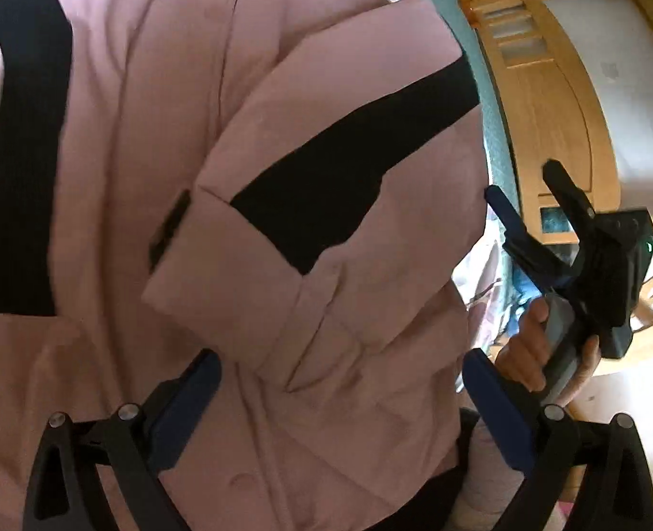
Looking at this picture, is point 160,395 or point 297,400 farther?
point 297,400

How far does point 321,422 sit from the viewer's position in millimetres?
167

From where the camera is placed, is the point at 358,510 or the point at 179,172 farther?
the point at 358,510

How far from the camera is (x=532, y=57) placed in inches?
31.50

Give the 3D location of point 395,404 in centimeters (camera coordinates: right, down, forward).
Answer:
(5.2, 10.7, 20.3)

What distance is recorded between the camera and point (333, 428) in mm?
173

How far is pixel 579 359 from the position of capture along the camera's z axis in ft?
0.523

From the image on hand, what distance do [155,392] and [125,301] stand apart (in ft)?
0.163

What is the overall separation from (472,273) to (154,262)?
1.650ft

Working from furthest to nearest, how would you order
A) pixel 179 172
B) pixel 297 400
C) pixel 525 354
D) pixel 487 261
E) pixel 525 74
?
pixel 525 74 > pixel 487 261 > pixel 525 354 > pixel 297 400 > pixel 179 172

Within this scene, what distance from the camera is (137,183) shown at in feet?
0.371

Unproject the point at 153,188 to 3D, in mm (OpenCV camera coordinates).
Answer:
(-83, -37, 119)

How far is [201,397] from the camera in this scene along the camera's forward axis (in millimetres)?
90

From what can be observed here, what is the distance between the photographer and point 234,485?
5.01 inches

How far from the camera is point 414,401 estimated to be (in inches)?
8.42

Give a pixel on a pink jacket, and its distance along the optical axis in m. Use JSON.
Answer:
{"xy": [159, 120], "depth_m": 0.120}

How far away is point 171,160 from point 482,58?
1344mm

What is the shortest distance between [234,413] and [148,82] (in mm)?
183
